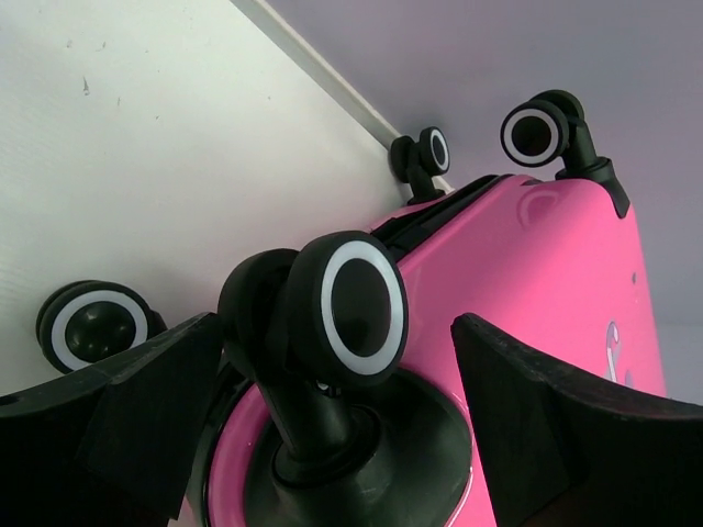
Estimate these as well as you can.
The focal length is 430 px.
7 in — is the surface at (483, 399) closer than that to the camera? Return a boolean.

true

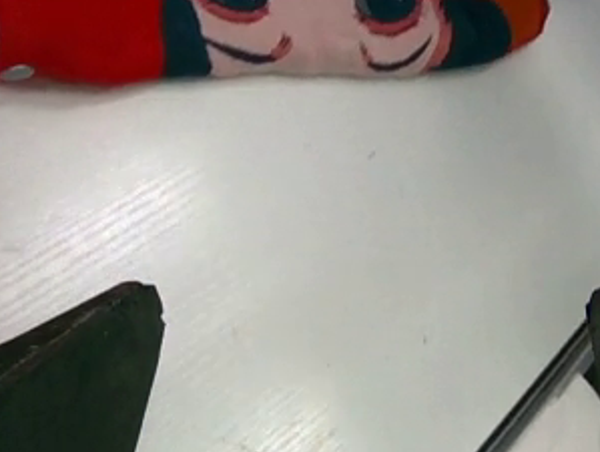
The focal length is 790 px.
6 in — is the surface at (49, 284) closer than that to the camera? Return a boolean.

false

